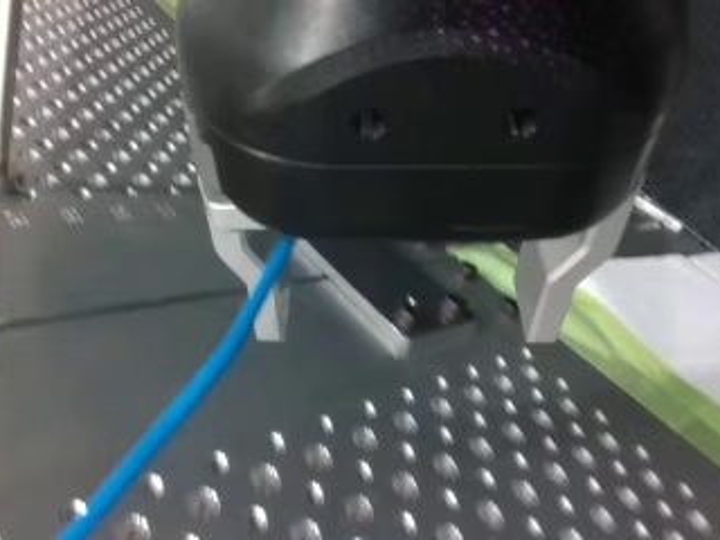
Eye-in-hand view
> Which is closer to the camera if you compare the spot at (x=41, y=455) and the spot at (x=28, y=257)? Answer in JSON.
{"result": "spot at (x=41, y=455)"}
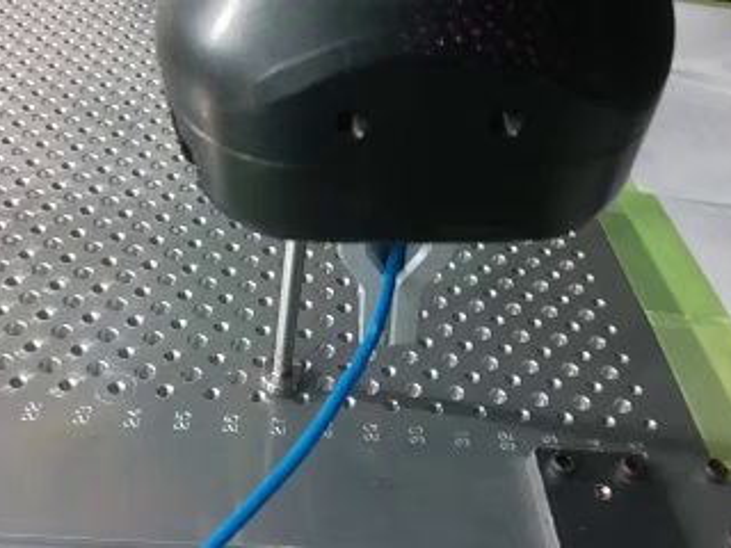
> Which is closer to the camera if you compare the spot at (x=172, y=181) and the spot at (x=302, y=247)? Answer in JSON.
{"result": "spot at (x=302, y=247)"}
